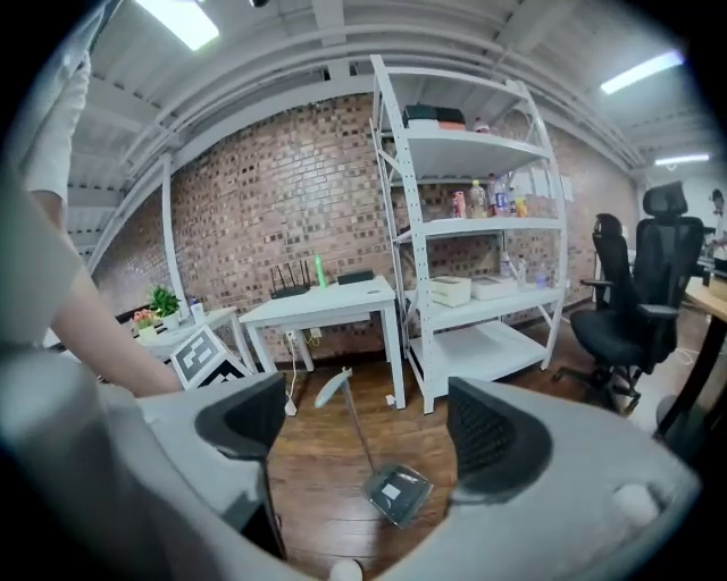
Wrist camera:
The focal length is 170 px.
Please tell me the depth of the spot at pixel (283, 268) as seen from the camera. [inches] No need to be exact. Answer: Somewhere near 51 inches.
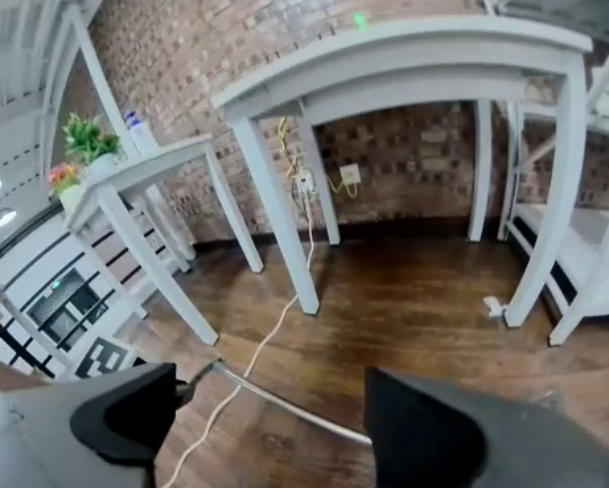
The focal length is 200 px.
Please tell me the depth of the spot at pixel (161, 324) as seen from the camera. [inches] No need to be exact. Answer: Somewhere near 35 inches.
